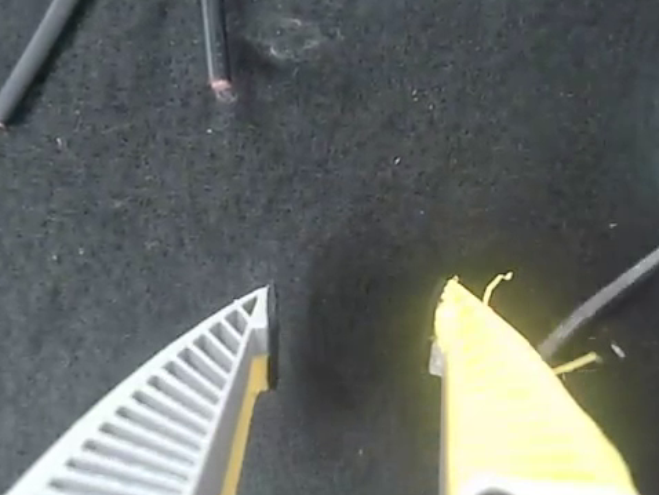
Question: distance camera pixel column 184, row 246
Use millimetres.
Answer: 139 mm

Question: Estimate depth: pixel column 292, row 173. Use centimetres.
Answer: 13.7 cm

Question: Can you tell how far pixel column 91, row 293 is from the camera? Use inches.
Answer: 5.5 in

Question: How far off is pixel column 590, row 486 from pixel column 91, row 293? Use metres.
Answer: 0.106 m

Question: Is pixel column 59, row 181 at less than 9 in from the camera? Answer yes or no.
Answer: yes

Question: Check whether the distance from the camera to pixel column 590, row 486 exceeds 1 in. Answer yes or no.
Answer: yes

